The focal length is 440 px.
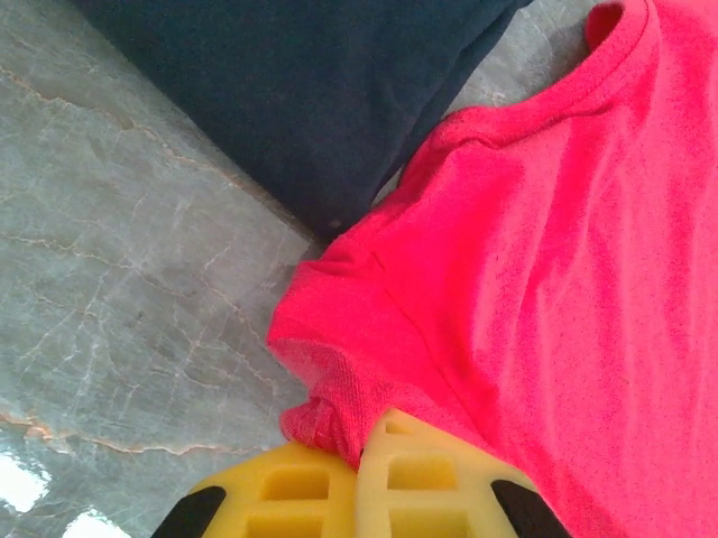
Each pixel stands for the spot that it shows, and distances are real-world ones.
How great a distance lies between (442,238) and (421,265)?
0.058ft

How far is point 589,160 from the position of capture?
26.2cm

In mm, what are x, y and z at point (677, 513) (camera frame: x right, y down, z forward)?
(230, 173, 311)

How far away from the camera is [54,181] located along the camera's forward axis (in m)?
0.179

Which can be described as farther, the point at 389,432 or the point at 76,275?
the point at 76,275

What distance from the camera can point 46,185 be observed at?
17.8 cm

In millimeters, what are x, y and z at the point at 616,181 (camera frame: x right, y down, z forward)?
(173, -59, 288)

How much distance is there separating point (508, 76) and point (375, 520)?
27.9cm

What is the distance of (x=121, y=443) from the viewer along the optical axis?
0.185m

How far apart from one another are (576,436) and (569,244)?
121 millimetres

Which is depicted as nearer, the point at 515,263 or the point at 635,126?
the point at 515,263

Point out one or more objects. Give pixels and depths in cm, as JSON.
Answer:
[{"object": "dark navy t-shirt", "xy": [303, 90], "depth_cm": 18.5}]

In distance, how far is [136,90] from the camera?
0.629 ft

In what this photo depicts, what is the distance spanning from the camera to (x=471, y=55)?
0.768 feet

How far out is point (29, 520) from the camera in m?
0.172

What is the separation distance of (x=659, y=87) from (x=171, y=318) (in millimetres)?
336

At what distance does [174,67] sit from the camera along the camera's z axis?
0.561 feet

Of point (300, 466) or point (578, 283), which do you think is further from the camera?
point (578, 283)
